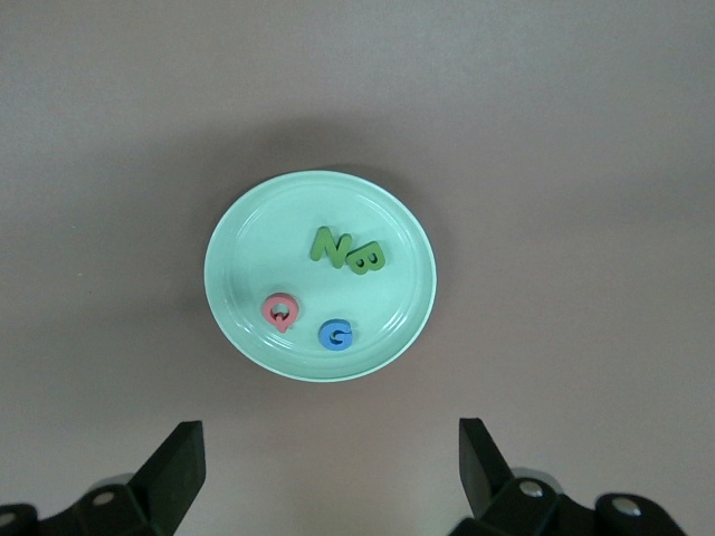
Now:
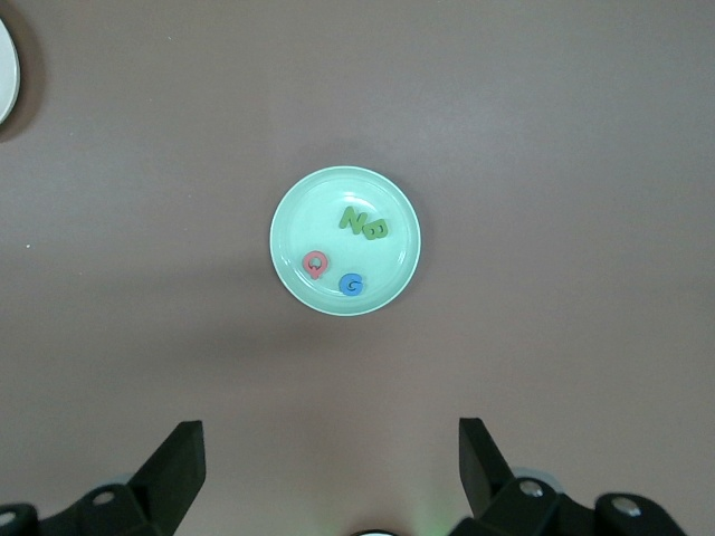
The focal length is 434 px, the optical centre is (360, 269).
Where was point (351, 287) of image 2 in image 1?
[336, 339]
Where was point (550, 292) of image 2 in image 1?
[620, 323]
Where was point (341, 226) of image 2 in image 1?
[313, 256]
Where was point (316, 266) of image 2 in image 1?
[282, 314]
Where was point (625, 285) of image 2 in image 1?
out of view
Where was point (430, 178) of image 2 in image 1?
[448, 173]
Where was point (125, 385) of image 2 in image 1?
[46, 472]
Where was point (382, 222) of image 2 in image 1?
[375, 247]
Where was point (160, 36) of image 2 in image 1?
out of view
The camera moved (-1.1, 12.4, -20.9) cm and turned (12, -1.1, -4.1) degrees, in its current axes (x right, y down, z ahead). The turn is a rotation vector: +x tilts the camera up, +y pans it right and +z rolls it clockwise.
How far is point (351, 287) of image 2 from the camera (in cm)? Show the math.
In image 1: (336, 339)
Lens distortion: small
With the camera's turn undone = (336, 339) rotated by (-12, 1.1, 4.1) degrees = (335, 435)
Parallax in y = 435 - 287 = 148 px
Pixels from centre = 435 - 269 = 166 px
Depth = (focal length * move down - pixels from centre * move ahead) / parallax = (434 * 12.4 - 166 * (-20.9)) / 148 = (5381.6 - (-3469.4)) / 148 = 8851 / 148 = 59.8 cm
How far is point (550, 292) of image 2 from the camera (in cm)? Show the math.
In image 1: (620, 323)
Lens distortion: small
With the camera's turn undone = (620, 323) rotated by (-12, 1.1, 4.1) degrees = (638, 441)
Parallax in y = 441 - 292 = 149 px
Pixels from centre = 441 - 269 = 172 px
Depth = (focal length * move down - pixels from centre * move ahead) / parallax = (434 * 12.4 - 172 * (-20.9)) / 149 = (5381.6 - (-3594.8)) / 149 = 8976.4 / 149 = 60.2 cm
